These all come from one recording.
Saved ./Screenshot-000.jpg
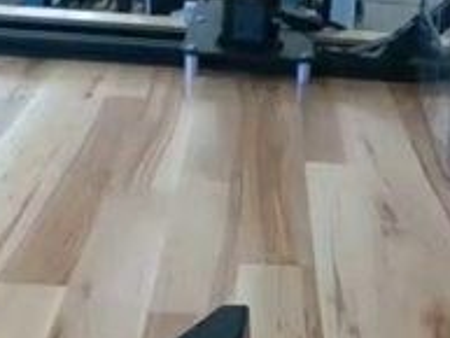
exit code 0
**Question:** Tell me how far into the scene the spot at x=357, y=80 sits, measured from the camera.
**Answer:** Maybe 74.5 centimetres.

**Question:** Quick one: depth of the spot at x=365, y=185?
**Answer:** Looks like 53.0 centimetres.

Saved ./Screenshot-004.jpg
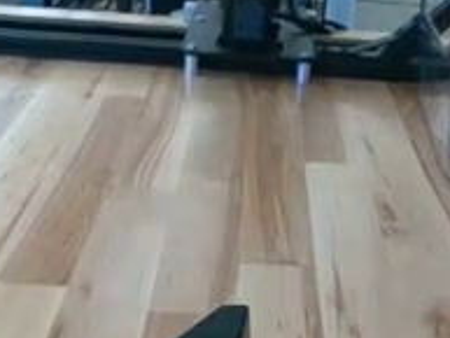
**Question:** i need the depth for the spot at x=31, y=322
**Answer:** Roughly 37.7 centimetres.

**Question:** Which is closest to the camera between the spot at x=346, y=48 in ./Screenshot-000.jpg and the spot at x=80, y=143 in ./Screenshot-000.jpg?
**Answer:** The spot at x=80, y=143 in ./Screenshot-000.jpg is in front.

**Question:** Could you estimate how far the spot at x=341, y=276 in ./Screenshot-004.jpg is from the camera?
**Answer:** I'd estimate 42.3 centimetres.

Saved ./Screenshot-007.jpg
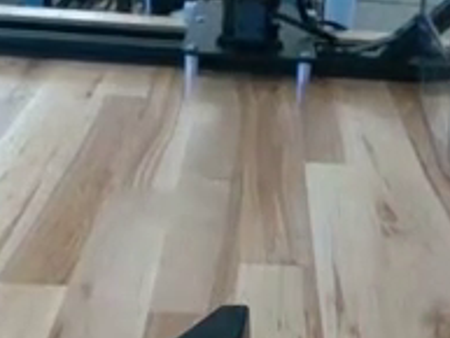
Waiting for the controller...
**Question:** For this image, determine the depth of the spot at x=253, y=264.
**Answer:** Roughly 43.1 centimetres.

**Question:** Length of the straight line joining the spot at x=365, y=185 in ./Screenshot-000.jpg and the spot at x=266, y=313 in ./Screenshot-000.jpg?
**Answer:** Around 17.3 centimetres, point to point.

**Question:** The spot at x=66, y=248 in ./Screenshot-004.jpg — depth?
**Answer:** I'd say 44.2 centimetres.

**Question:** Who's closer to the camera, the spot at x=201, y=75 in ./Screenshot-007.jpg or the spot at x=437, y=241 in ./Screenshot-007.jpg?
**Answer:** The spot at x=437, y=241 in ./Screenshot-007.jpg is nearer.

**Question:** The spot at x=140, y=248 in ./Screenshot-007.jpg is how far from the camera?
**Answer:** Depth: 44.4 centimetres.

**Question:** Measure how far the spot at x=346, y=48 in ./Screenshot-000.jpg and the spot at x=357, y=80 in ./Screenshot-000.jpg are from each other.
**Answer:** About 4.4 centimetres, straight-line.

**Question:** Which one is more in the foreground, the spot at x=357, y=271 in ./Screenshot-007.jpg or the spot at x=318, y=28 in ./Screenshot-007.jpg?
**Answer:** Going with the spot at x=357, y=271 in ./Screenshot-007.jpg.

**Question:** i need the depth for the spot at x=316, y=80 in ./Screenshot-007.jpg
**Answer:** 73.9 centimetres or so.

